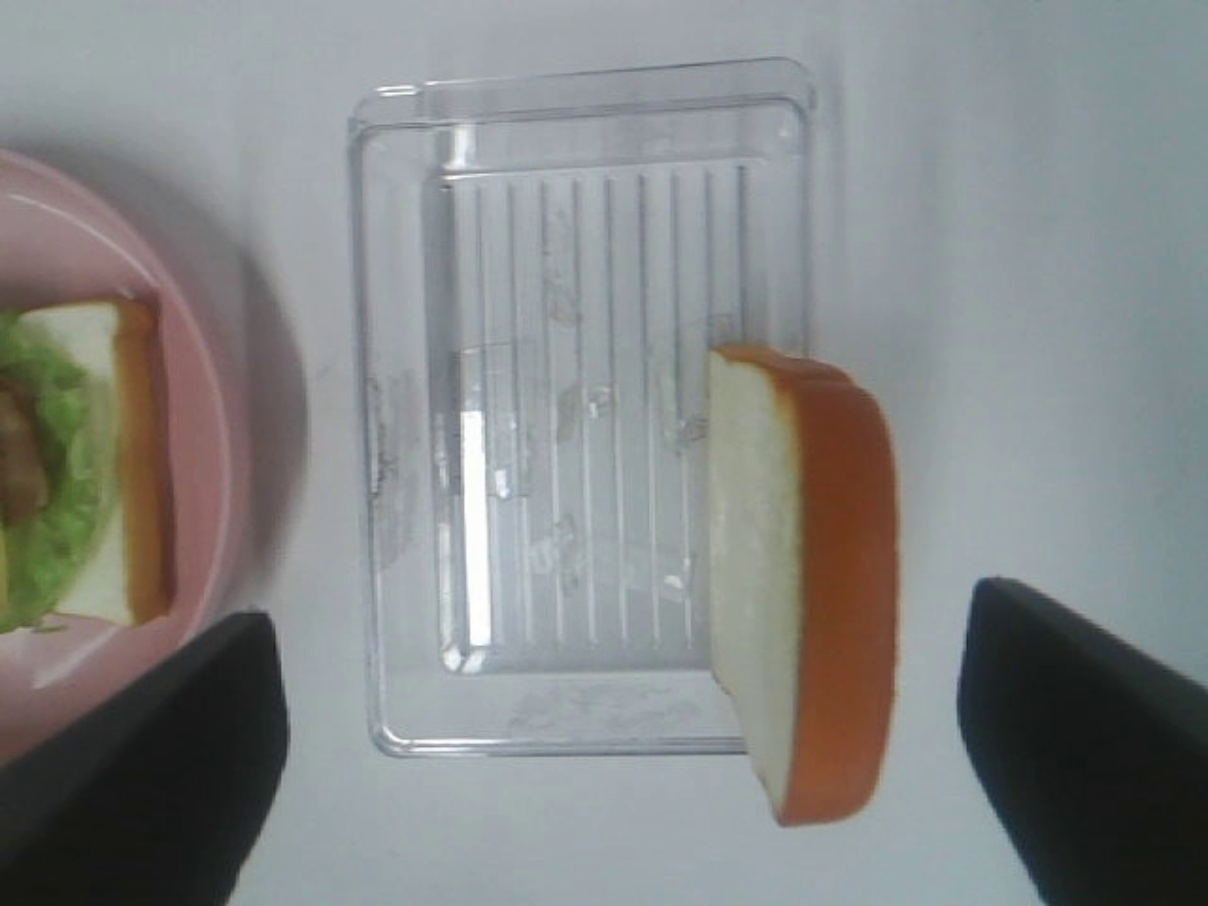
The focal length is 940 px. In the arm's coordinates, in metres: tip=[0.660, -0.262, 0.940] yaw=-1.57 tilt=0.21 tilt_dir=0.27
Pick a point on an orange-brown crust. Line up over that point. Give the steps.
Orange-brown crust: at (850, 499)
Where the gripper would land: (623, 415)
Gap right in the picture ≈ 0.046 m
Gap up in the picture ≈ 0.005 m, ignoring height (the point only appears below the landing spot because of the viewpoint)
Picture right, in the arm's axes = (cos(yaw), sin(yaw)) = (cos(-1.57), sin(-1.57)) = (0.001, -1.000)
Picture up, in the arm's axes = (-sin(yaw), cos(yaw)) = (1.000, 0.001)
Move = gap right × picture right + gap up × picture up = 0.046 × (0.001, -1.000) + 0.005 × (1.000, 0.001) = (0.005, -0.046) m
Goal = tip + move = (0.660, -0.262) + (0.005, -0.046) = (0.665, -0.308) m
Length of the move = √(0.005² + (-0.046)²) = 0.046 m
Already lined up (within 0.02 m)? 0.046 ≥ 0.02, so no
